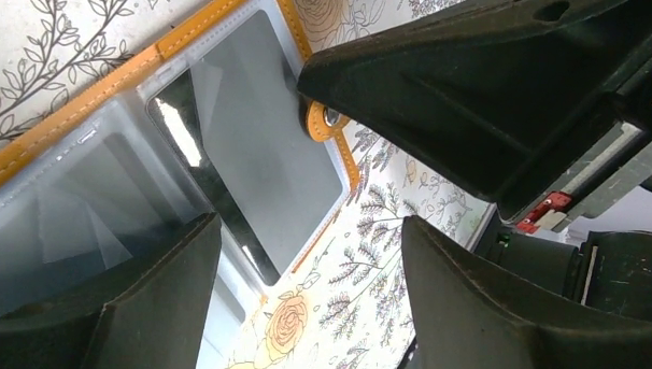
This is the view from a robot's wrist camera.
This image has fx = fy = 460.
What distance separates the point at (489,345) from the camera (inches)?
around 3.0 in

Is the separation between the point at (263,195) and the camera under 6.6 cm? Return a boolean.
false

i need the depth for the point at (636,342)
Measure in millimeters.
around 44 mm

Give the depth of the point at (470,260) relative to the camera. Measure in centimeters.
around 10.3 cm

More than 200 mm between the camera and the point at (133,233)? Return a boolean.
false

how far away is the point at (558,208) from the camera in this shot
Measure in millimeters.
around 152 mm

